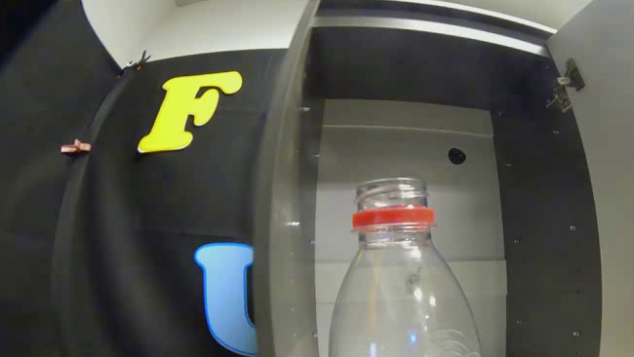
Prompt: Taking 1000 millimeters as the threshold, is the open cabinet located at (413,139) beyond it from the camera? Yes or no?
Response: No.

Prompt: Checking: how far is the spot at (449,158) from my camera right now?
Response: 529 millimeters.

Prompt: I wonder if the spot at (355,337) is further away from the camera than the spot at (181,119). Yes or no?
Response: No.

Prompt: distance from the open cabinet located at (413,139) to the spot at (449,158)?
Response: 77 millimeters.

Prompt: Say the depth of the spot at (450,232).
Response: 471 millimeters.

Prompt: What's the additional depth of the spot at (411,102) compared with the spot at (566,190)?
Response: 290 millimeters.

